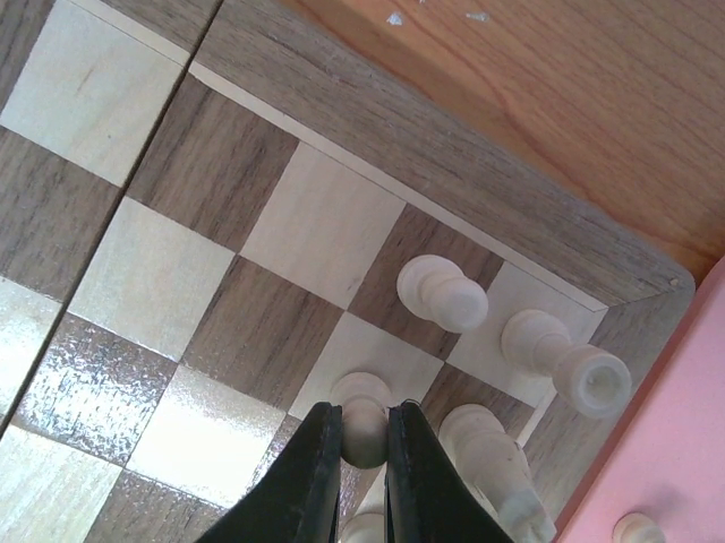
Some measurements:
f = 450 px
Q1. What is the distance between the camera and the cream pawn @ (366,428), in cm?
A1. Around 8.7 centimeters.

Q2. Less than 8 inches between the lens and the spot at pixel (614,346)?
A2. yes

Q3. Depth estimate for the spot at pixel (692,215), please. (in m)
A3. That's 0.145 meters.

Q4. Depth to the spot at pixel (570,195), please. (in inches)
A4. Close to 4.5 inches.

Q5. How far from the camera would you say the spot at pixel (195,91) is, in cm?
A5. I'd estimate 9.9 centimeters.

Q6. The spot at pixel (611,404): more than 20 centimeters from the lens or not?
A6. no

